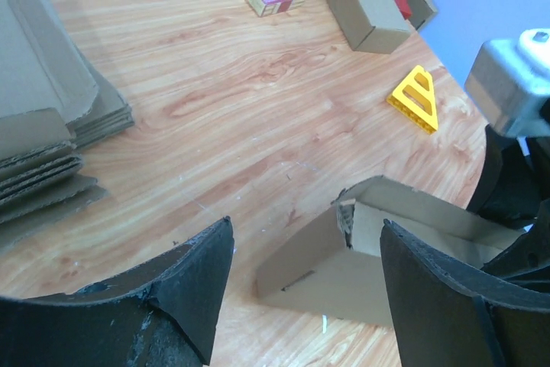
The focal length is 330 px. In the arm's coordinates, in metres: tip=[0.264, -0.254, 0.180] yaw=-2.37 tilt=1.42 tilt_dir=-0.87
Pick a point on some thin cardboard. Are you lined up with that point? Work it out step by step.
Thin cardboard: at (35, 76)
Where the gripper would land if it went straight down: (217, 293)
Gap right in the image: about -0.158 m
Gap up in the image: about 0.117 m
Image right, in the arm's axes = (cos(yaw), sin(yaw)) = (cos(-2.37), sin(-2.37)) = (-0.717, -0.697)
Image up, in the arm's axes = (-sin(yaw), cos(yaw)) = (0.697, -0.717)
Move = gap right * image right + gap up * image up = -0.158 * (-0.717, -0.697) + 0.117 * (0.697, -0.717) = (0.195, 0.026) m
Goal = tip + move = (0.264, -0.254) + (0.195, 0.026) = (0.459, -0.228) m
Distance to move = sqrt(0.195^2 + 0.026^2) = 0.197 m
Lined up (within 0.02 m)? 0.197 >= 0.02, so no
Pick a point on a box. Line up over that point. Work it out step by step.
Box: at (374, 27)
Where the gripper would land if it went straight down: (217, 293)
Gap right in the image: about 0.163 m
Gap up in the image: about 0.390 m
Image right, in the arm's axes = (cos(yaw), sin(yaw)) = (cos(-2.37), sin(-2.37)) = (-0.717, -0.697)
Image up, in the arm's axes = (-sin(yaw), cos(yaw)) = (0.697, -0.717)
Move = gap right * image right + gap up * image up = 0.163 * (-0.717, -0.697) + 0.390 * (0.697, -0.717) = (0.155, -0.393) m
Goal = tip + move = (0.264, -0.254) + (0.155, -0.393) = (0.419, -0.647) m
Distance to move = sqrt(0.155^2 + (-0.393)^2) = 0.422 m
Lined up already (within 0.02 m)? 0.422 >= 0.02, so no
